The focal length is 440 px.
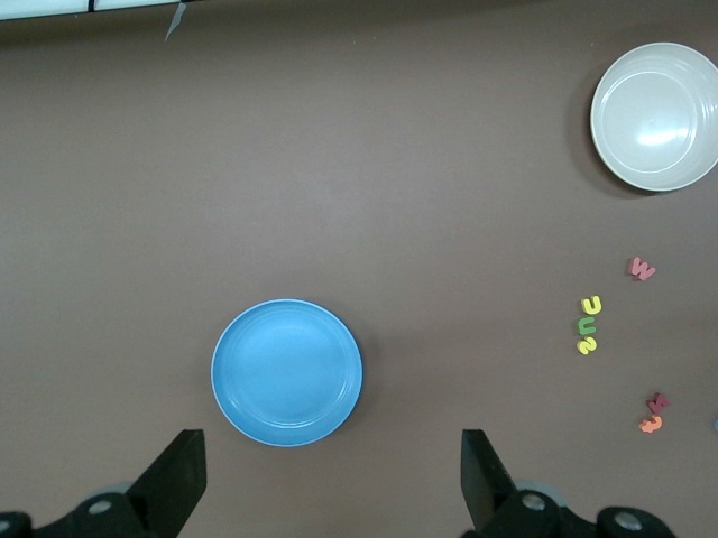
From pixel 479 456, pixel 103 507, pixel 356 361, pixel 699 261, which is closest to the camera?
pixel 103 507

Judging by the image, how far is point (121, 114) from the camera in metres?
0.570

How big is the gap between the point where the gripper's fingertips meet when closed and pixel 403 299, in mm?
442

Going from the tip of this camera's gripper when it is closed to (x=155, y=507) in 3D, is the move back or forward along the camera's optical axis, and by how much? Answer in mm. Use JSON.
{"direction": "back", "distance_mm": 49}

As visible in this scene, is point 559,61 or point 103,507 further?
point 559,61

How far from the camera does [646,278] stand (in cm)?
60.9

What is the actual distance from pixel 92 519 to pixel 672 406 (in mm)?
747

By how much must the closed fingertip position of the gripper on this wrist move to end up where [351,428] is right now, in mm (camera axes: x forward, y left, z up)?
(441, 5, -154)

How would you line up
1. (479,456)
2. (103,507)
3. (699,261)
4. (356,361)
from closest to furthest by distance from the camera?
(103,507), (479,456), (356,361), (699,261)

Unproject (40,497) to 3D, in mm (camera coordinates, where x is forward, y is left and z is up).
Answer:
(590, 439, -305)

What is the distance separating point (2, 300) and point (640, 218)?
34.67 inches

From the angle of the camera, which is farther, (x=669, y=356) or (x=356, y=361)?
(x=669, y=356)

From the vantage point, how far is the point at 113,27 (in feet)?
1.852

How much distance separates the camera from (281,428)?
1.940 ft

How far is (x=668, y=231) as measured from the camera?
2.009 ft

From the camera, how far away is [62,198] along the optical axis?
572mm

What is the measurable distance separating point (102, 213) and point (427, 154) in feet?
1.455

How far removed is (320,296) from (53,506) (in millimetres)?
465

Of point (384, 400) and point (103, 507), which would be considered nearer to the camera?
point (103, 507)

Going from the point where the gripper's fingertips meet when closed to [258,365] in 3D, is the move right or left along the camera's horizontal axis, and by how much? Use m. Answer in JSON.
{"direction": "left", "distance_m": 0.130}

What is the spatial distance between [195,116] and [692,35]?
0.692m

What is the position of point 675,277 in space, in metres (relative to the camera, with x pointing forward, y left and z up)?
(0.616, -0.448, -0.005)

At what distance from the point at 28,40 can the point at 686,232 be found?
0.927 meters

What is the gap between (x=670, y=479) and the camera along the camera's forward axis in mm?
630

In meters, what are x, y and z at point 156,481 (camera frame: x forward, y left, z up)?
(0.116, 0.055, -0.056)

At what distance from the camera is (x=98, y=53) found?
56.5 centimetres

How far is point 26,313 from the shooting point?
577 millimetres
